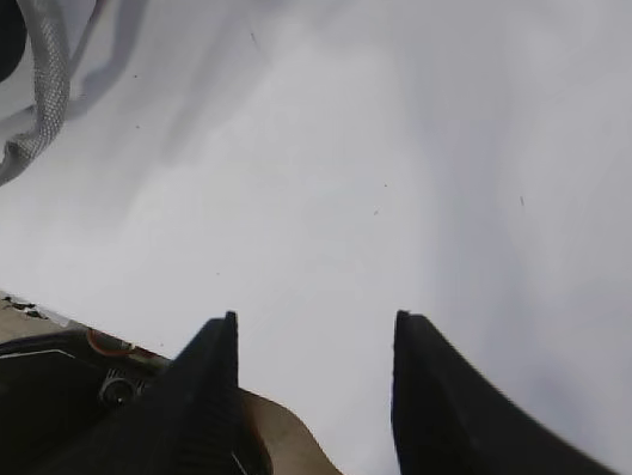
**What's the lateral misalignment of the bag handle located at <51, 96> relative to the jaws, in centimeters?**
Left by 12.4 cm

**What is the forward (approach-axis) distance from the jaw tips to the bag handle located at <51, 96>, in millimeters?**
194 mm

